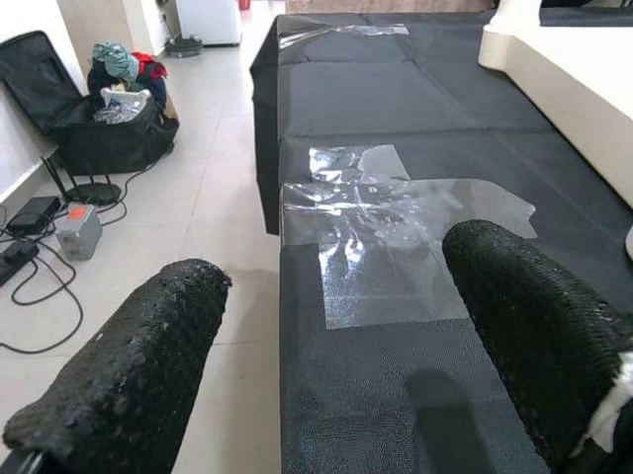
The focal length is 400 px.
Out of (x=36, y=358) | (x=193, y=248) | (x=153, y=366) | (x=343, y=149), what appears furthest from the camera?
(x=193, y=248)

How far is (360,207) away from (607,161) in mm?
156

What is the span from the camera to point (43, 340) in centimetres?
108.3

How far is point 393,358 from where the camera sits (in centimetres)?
14.2

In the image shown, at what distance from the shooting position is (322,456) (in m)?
0.115

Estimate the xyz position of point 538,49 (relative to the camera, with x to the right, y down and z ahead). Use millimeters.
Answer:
(191, -163, 352)

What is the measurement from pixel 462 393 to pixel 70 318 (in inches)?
50.17

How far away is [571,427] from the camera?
0.061m

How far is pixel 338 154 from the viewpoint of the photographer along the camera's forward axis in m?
0.279

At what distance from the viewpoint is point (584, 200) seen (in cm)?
22.4

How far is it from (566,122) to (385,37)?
1.099 feet

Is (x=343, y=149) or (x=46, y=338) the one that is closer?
(x=343, y=149)

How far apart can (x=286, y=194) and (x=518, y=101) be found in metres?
0.245

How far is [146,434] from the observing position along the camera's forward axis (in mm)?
64

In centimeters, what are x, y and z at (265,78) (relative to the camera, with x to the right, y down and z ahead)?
(-10.8, -32.3, 82.4)

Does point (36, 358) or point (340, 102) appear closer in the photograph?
point (340, 102)

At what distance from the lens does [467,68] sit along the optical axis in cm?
43.8

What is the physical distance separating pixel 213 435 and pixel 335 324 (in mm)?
827

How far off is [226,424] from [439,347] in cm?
84.9

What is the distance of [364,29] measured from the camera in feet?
1.917

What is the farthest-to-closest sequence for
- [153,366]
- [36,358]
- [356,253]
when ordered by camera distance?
[36,358] → [356,253] → [153,366]

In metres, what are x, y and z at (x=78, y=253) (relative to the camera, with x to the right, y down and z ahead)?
(-0.792, 0.055, 1.335)

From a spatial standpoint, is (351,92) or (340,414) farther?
(351,92)
